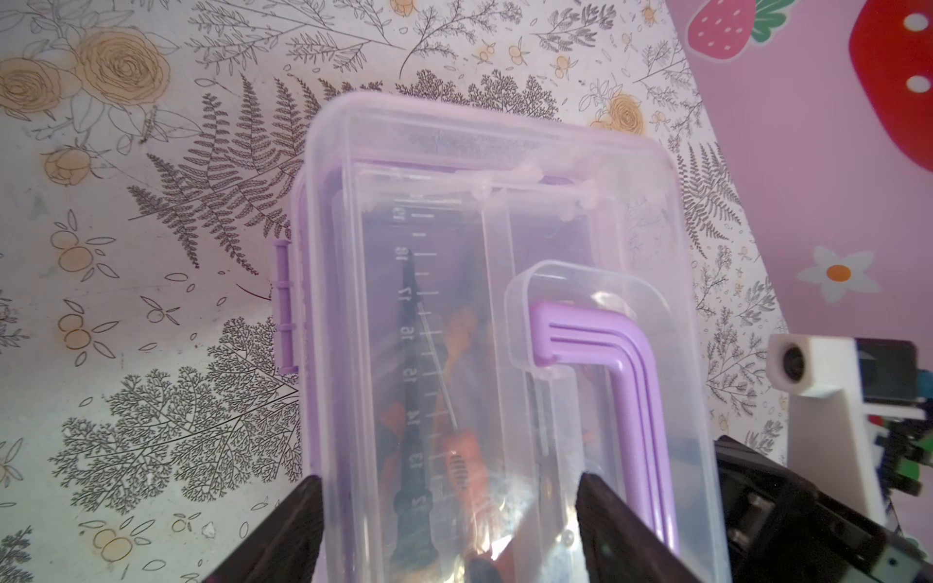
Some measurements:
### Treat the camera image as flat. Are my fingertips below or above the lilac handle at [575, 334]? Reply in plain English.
In the camera image, the fingertips are below the lilac handle at [575, 334].

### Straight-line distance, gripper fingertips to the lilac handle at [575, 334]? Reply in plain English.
Distance from the fingertips to the lilac handle at [575, 334]: 61 millimetres.

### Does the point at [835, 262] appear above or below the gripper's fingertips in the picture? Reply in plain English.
The point at [835, 262] appears above the gripper's fingertips in the picture.

